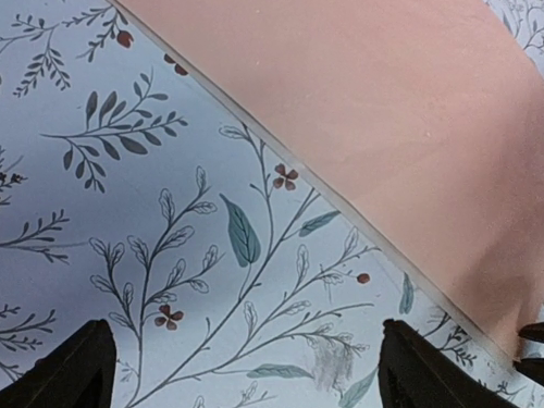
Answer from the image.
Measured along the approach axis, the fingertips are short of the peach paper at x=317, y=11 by 16.9 cm.
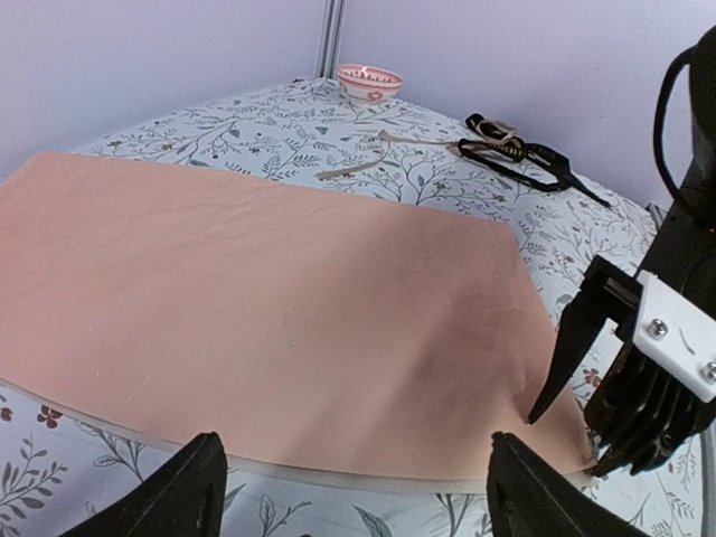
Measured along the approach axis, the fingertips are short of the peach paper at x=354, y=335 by 13.0 cm.
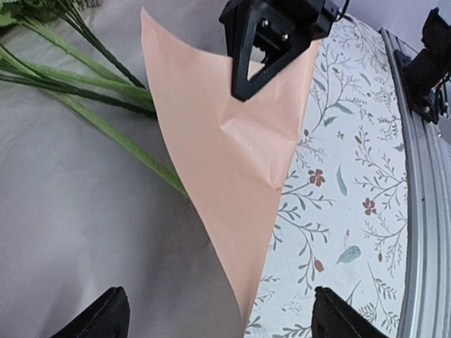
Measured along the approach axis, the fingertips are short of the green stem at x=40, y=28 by 21.5 cm.
